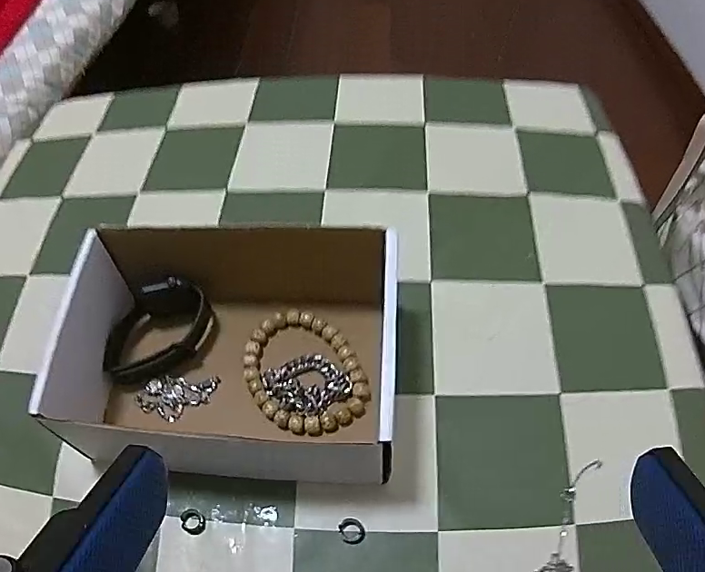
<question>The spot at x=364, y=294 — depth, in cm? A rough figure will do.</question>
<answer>35</answer>
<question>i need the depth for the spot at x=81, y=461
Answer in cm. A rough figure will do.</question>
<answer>30</answer>
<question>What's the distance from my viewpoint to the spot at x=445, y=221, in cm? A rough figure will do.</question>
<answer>39</answer>
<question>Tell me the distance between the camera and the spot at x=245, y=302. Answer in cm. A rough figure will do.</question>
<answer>36</answer>
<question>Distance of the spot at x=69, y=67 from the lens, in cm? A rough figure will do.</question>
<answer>61</answer>
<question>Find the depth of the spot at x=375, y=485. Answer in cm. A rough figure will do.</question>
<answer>29</answer>
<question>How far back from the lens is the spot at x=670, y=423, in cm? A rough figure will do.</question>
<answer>30</answer>
